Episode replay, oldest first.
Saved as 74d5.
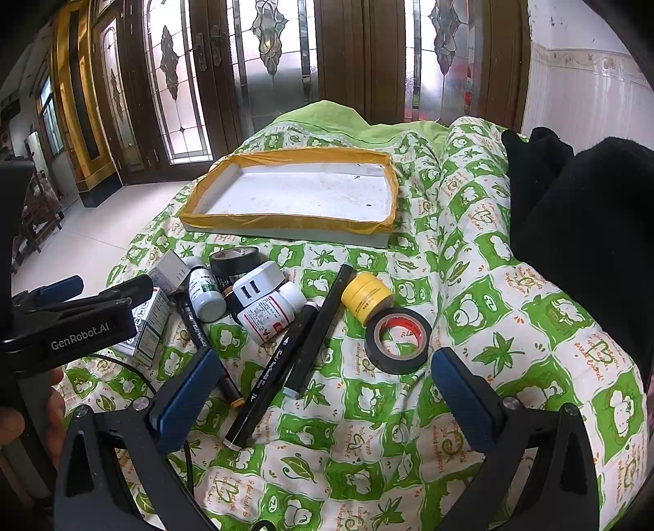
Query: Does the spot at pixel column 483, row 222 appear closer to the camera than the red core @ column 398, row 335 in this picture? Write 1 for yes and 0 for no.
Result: 1
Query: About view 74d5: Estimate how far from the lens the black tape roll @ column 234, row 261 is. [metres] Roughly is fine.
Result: 0.25
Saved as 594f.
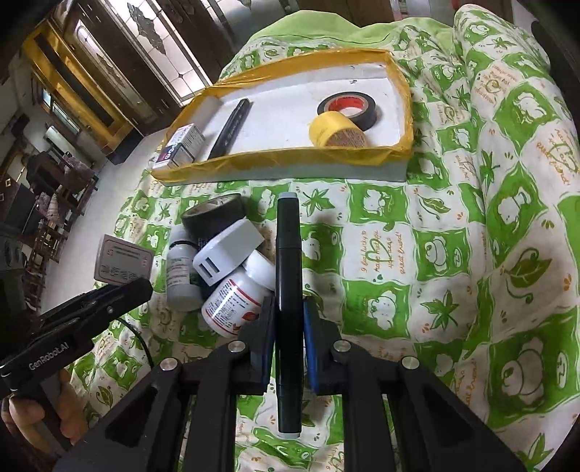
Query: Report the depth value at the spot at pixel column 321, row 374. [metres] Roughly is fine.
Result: 0.07
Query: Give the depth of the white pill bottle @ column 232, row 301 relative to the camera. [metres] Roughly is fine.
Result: 0.14
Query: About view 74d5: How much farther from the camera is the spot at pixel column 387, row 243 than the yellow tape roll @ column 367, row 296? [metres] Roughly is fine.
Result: 0.07
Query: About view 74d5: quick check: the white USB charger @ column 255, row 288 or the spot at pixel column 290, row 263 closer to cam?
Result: white USB charger @ column 255, row 288
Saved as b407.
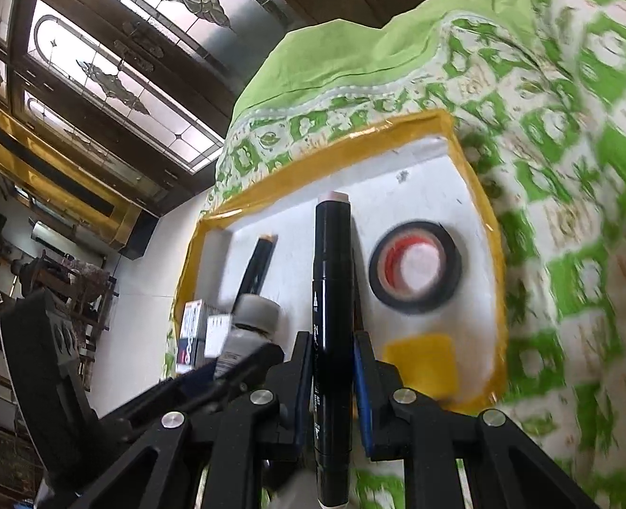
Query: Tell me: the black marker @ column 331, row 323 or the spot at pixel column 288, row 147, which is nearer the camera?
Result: black marker @ column 331, row 323
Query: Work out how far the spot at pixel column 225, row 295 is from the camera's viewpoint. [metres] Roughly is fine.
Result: 0.31
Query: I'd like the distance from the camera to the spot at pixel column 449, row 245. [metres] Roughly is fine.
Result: 0.16
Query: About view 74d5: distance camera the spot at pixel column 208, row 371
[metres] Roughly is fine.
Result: 0.09
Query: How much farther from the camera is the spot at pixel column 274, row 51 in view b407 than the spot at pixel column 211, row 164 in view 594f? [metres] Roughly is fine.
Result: 0.16
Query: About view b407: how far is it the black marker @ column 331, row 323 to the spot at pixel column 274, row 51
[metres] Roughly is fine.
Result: 0.41
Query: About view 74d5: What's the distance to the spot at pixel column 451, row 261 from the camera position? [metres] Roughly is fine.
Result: 0.20
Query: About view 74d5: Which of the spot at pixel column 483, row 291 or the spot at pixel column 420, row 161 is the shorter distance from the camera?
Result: spot at pixel column 483, row 291
